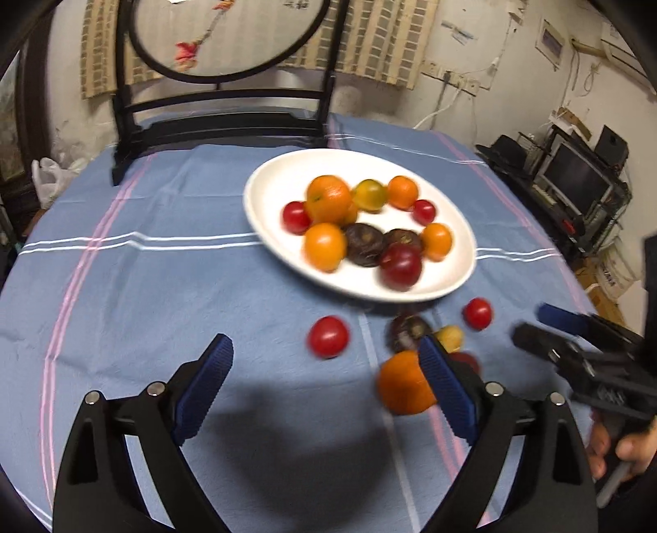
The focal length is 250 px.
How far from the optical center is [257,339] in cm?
17.5

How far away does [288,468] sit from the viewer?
0.120 meters

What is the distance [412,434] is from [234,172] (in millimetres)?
361

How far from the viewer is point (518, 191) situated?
0.884 metres

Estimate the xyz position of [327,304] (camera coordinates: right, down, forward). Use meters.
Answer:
(0.002, 0.029, 0.205)

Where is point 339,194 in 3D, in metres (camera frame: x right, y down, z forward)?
(0.012, -0.062, 0.202)

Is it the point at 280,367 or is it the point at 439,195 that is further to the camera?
the point at 439,195

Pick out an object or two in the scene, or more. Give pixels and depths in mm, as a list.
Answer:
- table (122, 266): 187 mm
- white plate (283, 173): 289 mm
- small yellow fruit (452, 337): 178 mm
- red tomato (328, 337): 164 mm
- dark fruit (408, 329): 179 mm

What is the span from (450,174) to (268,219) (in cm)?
40.1

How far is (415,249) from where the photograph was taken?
0.202 meters

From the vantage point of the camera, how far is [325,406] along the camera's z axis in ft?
0.499

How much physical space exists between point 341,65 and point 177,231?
943 millimetres

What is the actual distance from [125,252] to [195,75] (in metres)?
0.274

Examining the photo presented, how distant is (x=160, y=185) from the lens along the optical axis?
27.4cm

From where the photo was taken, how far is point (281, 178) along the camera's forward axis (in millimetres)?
286

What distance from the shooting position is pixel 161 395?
0.063 metres

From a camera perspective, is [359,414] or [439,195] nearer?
[359,414]

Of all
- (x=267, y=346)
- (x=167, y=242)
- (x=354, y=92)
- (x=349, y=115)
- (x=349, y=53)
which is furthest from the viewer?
(x=349, y=115)
